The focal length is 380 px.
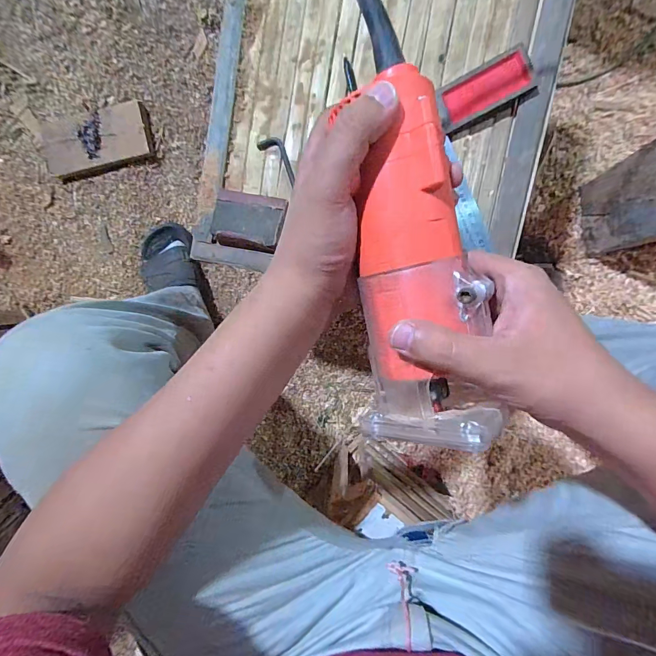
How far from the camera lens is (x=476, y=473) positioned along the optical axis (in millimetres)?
772

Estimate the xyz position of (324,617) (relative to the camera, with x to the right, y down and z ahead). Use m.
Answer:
(-0.004, 0.261, 0.328)

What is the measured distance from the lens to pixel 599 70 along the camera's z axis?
693mm

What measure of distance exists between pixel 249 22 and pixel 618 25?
2.134ft

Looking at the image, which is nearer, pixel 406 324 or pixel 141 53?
pixel 406 324

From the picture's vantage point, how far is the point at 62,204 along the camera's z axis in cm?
78.4

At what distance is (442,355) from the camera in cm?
19.9

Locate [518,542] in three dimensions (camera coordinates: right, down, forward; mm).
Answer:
(171, 196, 345)

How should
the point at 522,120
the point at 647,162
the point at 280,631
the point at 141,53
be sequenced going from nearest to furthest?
the point at 280,631 < the point at 522,120 < the point at 647,162 < the point at 141,53

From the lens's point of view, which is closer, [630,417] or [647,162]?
[630,417]

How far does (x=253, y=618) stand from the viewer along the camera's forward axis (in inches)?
12.09

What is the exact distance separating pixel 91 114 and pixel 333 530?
2.837 feet

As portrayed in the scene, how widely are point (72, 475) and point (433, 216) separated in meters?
0.27

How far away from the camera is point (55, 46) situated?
2.569 ft

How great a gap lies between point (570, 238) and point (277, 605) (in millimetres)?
731

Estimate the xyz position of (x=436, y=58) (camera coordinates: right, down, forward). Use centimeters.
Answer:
(10.6, -26.7, 39.6)

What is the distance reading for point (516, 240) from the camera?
394 millimetres

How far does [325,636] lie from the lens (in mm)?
317

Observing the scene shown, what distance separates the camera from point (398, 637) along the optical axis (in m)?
0.29

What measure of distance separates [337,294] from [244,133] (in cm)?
27.9

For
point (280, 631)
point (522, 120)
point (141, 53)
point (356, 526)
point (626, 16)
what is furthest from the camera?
point (141, 53)

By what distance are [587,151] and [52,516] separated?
34.44 inches
